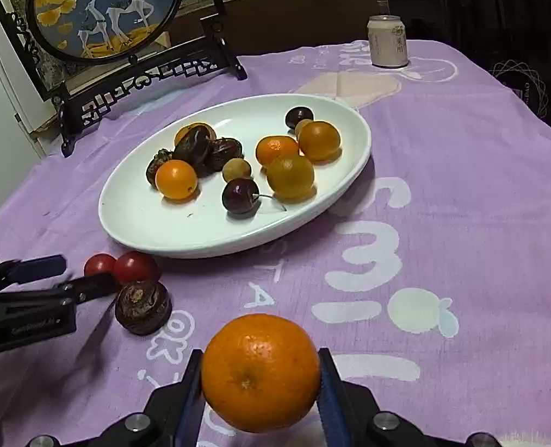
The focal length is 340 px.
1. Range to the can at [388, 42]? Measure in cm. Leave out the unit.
47.5
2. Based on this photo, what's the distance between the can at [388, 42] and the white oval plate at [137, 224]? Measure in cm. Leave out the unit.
47.2
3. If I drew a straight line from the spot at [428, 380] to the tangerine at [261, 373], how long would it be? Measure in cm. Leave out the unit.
10.3
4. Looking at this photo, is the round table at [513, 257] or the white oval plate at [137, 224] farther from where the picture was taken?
white oval plate
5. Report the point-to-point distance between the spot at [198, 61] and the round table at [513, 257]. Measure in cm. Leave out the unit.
64.9
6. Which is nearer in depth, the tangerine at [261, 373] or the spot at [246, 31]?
tangerine at [261, 373]
